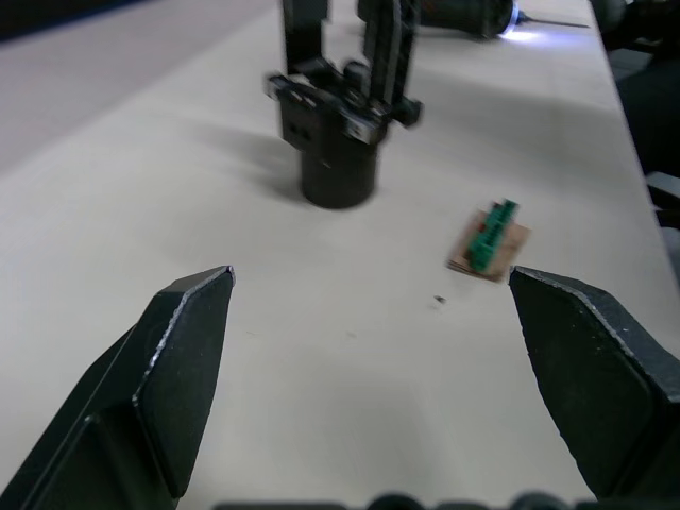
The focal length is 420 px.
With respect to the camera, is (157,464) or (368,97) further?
(368,97)

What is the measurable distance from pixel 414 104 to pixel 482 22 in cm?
30.0

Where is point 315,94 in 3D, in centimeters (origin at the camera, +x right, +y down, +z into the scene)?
(-1.3, -8.1, 21.1)

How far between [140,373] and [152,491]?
0.068ft

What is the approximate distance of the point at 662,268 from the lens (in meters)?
0.214

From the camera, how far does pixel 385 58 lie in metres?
0.190

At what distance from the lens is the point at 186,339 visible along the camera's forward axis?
0.073 metres

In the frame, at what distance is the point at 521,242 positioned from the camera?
0.744ft

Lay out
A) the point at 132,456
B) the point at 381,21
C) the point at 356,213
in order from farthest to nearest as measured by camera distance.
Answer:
1. the point at 356,213
2. the point at 381,21
3. the point at 132,456

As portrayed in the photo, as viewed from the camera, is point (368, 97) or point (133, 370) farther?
point (368, 97)

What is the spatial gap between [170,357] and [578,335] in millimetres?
70

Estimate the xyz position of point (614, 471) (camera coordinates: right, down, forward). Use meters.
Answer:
(0.044, 0.034, 0.066)

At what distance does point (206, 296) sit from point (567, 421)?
7.3 cm

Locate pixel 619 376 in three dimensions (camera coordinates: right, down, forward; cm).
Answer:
(4.4, 1.9, 6.5)

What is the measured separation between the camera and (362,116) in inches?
8.17

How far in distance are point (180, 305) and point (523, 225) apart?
21.3 cm

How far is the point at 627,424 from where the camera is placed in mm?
63

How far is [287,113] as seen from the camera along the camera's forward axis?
22.3 cm

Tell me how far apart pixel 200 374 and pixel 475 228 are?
0.626ft

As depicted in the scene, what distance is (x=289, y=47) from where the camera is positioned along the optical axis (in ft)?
0.708

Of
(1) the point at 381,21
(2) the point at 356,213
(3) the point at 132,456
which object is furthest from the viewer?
(2) the point at 356,213

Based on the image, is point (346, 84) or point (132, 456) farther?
point (346, 84)

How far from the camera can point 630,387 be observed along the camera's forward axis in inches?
2.46
